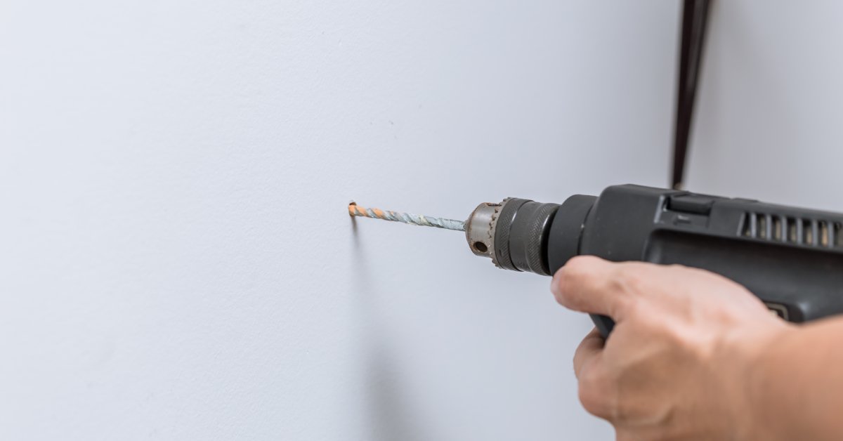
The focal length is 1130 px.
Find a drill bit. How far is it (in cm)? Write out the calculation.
Location: (406, 218)
Edges: (348, 209), (464, 227)
Apparent span = √((464 - 348)² + (227 - 209)²) = 117 px
Physical span ≈ 6.9 cm
Depth = focal length × physical span / apparent span = 1130 × 6.9 / 117 = 66.6 cm
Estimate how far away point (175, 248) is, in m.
0.572
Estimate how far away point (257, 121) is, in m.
0.606
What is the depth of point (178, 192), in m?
0.570
